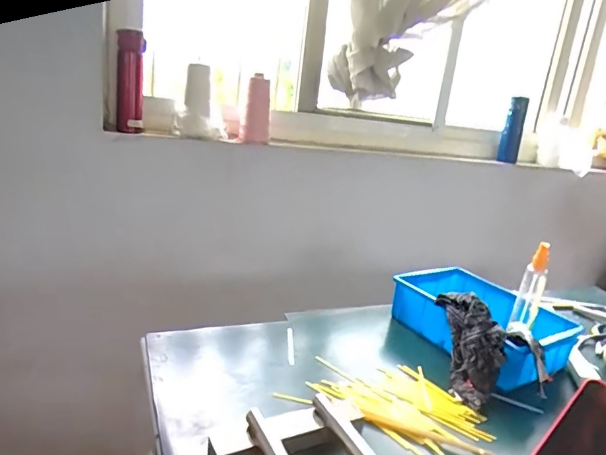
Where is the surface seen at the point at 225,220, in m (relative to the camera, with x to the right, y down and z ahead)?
(-0.227, -0.020, 1.341)

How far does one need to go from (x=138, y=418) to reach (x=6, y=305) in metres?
0.445

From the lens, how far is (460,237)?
66.46 inches

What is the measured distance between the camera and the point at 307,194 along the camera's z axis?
1.341 meters

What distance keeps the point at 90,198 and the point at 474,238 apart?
4.211 feet

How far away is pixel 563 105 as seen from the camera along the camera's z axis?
1.632 metres

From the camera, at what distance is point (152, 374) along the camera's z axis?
2.108ft

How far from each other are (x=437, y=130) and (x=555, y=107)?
480 millimetres

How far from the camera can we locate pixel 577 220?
1.696 metres

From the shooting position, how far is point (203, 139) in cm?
106.7

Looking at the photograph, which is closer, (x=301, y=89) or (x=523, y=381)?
(x=523, y=381)

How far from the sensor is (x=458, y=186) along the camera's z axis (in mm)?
1586

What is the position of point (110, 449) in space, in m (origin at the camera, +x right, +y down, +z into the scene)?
(-0.505, 0.582, 1.211)

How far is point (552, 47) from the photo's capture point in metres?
1.581

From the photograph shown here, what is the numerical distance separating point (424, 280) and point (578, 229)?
3.525ft

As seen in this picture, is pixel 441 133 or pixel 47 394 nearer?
pixel 47 394

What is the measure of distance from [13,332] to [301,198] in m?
0.834

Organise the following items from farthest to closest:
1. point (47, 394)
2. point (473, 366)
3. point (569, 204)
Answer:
point (569, 204) > point (47, 394) > point (473, 366)

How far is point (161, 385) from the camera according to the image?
2.067 ft

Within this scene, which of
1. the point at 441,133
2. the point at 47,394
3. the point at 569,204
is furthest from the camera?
the point at 569,204

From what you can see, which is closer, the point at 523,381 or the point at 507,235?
the point at 523,381

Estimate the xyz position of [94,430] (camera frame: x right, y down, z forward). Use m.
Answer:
(-0.551, 0.536, 1.216)

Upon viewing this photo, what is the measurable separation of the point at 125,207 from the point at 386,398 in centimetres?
84.7
